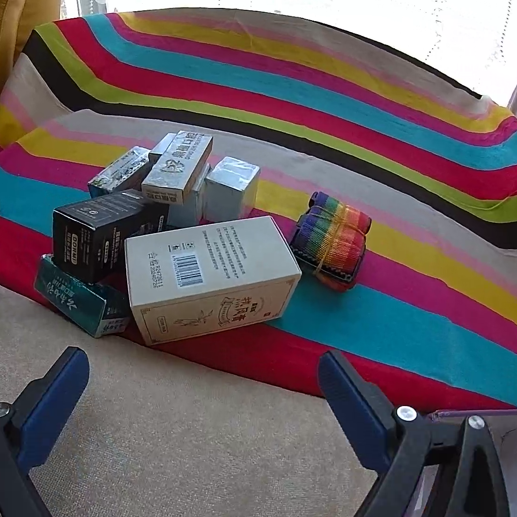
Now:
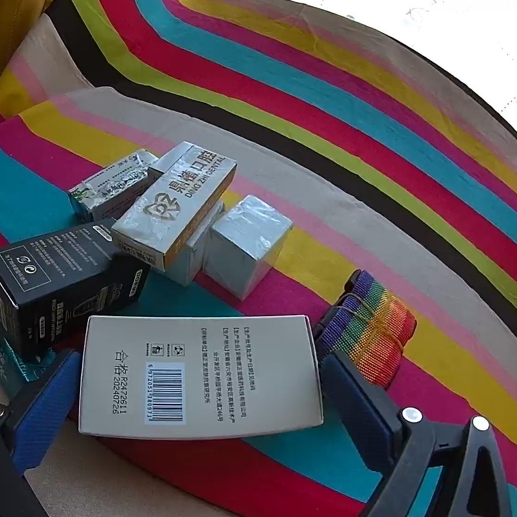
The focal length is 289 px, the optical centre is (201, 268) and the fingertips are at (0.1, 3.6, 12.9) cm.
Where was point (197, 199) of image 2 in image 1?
[194, 159]
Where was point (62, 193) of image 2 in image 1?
[77, 190]
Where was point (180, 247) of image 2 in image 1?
[189, 190]
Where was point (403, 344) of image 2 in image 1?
[364, 232]
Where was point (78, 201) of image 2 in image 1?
[99, 187]
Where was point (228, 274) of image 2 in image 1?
[223, 209]
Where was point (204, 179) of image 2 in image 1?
[194, 148]
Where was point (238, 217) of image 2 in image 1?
[222, 170]
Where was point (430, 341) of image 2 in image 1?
[391, 239]
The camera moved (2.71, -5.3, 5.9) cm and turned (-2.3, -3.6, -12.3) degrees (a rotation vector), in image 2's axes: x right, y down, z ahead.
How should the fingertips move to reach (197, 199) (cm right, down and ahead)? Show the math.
Match in image 1: (194, 159)
Lens distortion: too large to triangulate
Depth: about 14.2 cm
Right of the camera = (x - centre x) * depth / focal length = (197 - 201) * 14.2 / 289 = -0.2 cm
Down from the camera = (y - centre y) * depth / focal length = (199 - 268) * 14.2 / 289 = -3.4 cm
From the fingertips = (right, down, depth) - fingertips = (-0.2, -3.4, 14.2) - (0.1, 3.6, 12.9) = (-0.3, -7.0, 1.3) cm
Between the fingers? no
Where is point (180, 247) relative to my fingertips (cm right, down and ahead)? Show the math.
Match in image 1: (189, 190)
Lens distortion: small
Without the rotation = (189, 190) rotated by (2.3, 3.6, 12.3) degrees = (225, 179)
Shift in y = 179 - 247 = -68 px
Pixels from centre = 179 - 268 = -89 px
Depth = (focal length * move down - pixels from centre * move ahead) / shift = (289 * (-5.3) - (-89) * 5.9) / (-68) = (-1531.7 - (-525.1)) / (-68) = -1006.6 / (-68) = 14.8 cm
Right of the camera = (x - centre x) * depth / focal length = (180 - 201) * 14.8 / 289 = -1.1 cm
Down from the camera = (y - centre y) * depth / focal length = (247 - 268) * 14.8 / 289 = -1.1 cm
From the fingertips = (right, down, depth) - fingertips = (-1.1, -1.1, 14.8) - (0.1, 3.6, 12.9) = (-1.2, -4.7, 1.9) cm
Between the fingers? no
